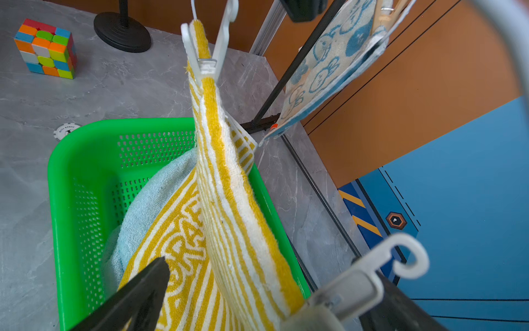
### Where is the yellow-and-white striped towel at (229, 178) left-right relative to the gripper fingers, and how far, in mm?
About 19 mm left.

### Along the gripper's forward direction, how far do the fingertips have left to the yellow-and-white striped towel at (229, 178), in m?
About 0.036 m along the axis.

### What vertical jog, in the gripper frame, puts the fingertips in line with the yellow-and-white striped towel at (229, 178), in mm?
Shift 28 mm up.

